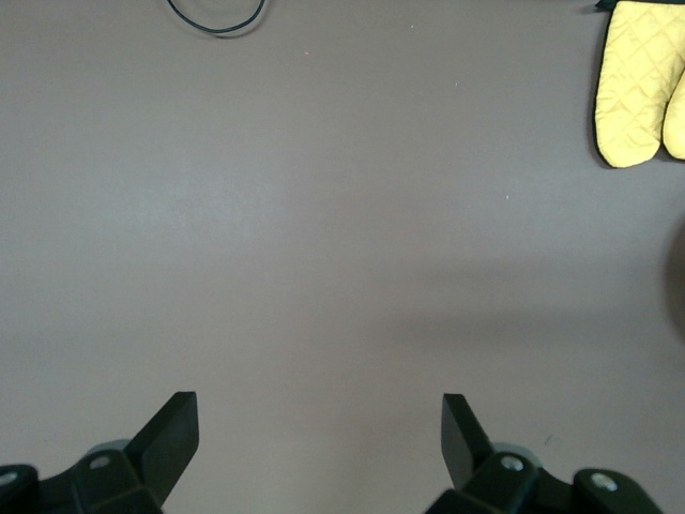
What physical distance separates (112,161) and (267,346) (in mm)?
348

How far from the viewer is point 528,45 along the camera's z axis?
595 mm

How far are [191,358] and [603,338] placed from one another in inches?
24.49

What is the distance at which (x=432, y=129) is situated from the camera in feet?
1.967

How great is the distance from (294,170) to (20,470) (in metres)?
0.531

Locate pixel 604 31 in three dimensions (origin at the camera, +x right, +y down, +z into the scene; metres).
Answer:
(0.373, -0.332, 0.594)

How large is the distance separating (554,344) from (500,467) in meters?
0.594

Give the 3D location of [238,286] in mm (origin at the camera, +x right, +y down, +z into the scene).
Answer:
(-158, 36, 608)

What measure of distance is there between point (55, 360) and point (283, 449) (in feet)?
1.195

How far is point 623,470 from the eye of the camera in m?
0.640

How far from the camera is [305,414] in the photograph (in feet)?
2.045

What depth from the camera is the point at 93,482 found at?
0.096 m

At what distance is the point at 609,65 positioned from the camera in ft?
1.917

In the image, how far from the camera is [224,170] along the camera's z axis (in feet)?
1.959

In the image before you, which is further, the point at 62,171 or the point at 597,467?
the point at 597,467

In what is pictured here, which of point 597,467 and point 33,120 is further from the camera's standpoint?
point 597,467

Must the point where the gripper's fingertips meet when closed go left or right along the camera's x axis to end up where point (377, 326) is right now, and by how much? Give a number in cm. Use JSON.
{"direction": "right", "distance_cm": 5.7}

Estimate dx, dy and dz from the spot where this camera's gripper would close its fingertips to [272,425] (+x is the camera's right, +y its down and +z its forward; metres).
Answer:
(-0.100, 0.185, 0.459)

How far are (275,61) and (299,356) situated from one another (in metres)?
0.428

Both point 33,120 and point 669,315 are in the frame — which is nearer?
point 33,120

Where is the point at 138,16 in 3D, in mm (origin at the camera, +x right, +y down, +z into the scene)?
(-293, -346, 581)

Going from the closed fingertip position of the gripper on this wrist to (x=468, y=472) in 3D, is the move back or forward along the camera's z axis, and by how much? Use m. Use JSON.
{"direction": "back", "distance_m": 0.046}

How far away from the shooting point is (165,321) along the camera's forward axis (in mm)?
610

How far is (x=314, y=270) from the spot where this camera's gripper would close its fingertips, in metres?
0.448

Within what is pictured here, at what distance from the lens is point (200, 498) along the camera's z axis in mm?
629
